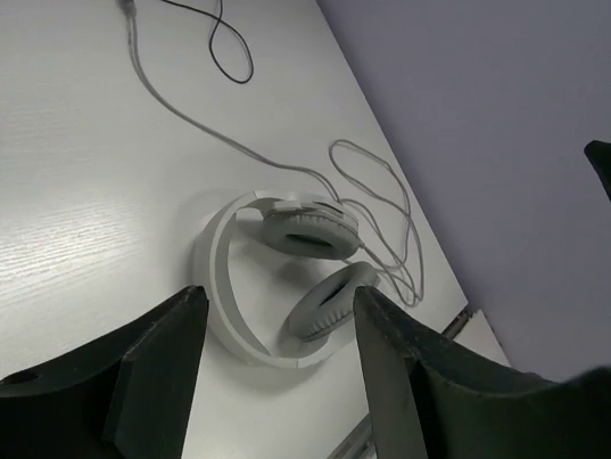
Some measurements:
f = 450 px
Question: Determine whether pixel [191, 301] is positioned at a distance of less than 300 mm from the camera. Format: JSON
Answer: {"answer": true}

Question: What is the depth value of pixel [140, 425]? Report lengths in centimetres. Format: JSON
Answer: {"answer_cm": 8.8}

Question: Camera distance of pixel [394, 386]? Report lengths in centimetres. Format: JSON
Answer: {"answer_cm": 9.1}

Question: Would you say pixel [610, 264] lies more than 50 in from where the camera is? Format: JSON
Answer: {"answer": false}

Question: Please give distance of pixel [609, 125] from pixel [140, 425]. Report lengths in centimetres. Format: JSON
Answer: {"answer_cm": 74.8}

